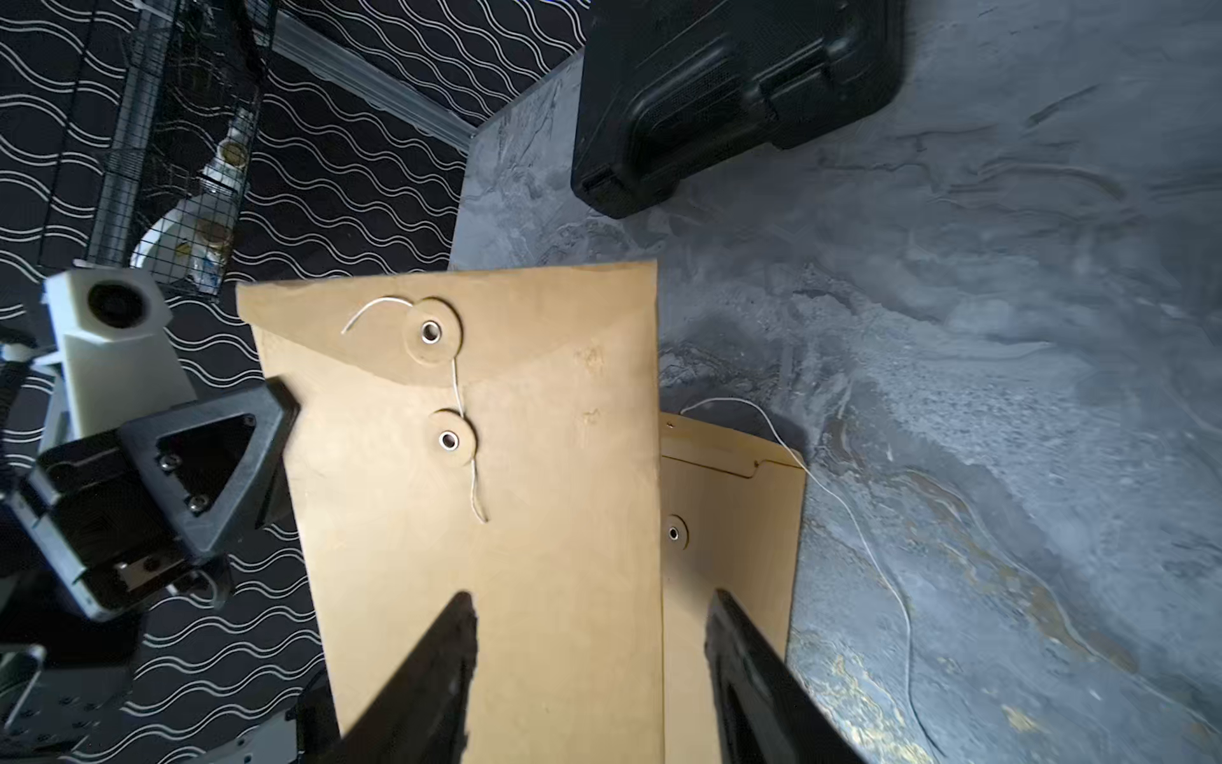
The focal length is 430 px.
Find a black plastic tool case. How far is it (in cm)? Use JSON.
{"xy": [706, 77], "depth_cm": 28.7}
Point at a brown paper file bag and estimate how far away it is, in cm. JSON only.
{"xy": [557, 568], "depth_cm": 19.0}
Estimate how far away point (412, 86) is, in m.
0.710
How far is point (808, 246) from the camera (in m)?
0.277
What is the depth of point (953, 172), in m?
0.226
